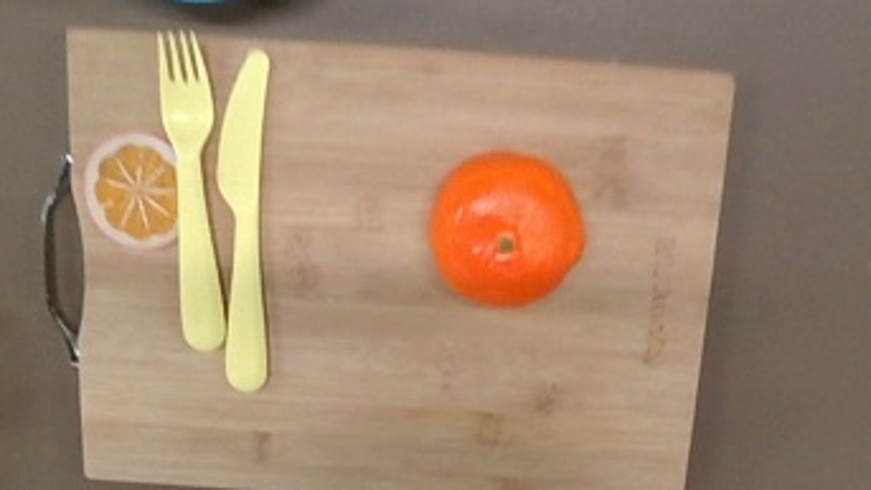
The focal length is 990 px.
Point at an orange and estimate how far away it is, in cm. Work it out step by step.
Pixel: (509, 224)
Edge pixels: (430, 229), (582, 229)
Span in pixels = 582 - 430 = 152 px
True span ≈ 7.1 cm
Distance = focal length * true span / span in pixels = 990 * 7.1 / 152 = 46.2 cm
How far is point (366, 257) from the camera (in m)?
0.51
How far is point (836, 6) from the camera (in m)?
0.49
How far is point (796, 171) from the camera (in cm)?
51.2
